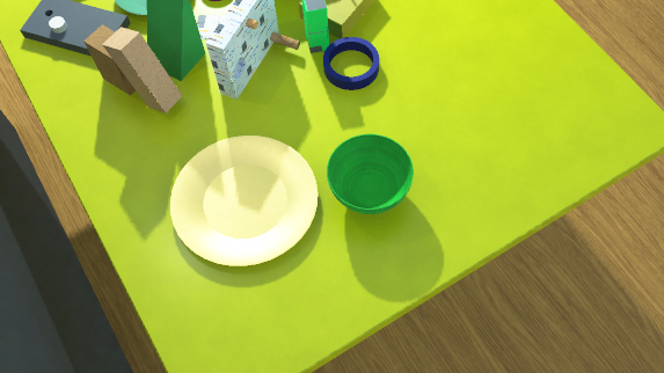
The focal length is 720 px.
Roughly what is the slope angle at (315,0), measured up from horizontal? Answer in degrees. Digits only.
0
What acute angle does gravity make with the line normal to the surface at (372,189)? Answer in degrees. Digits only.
0
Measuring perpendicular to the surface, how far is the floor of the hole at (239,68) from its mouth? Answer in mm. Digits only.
11
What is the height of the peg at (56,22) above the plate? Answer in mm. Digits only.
13
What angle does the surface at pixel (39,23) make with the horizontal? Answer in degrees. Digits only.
0
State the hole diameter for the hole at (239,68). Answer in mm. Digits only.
38
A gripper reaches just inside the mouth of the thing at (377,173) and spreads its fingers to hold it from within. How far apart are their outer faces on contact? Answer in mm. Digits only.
127
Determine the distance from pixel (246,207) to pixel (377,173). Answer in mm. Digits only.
212
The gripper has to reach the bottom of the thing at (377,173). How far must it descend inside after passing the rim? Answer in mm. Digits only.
62
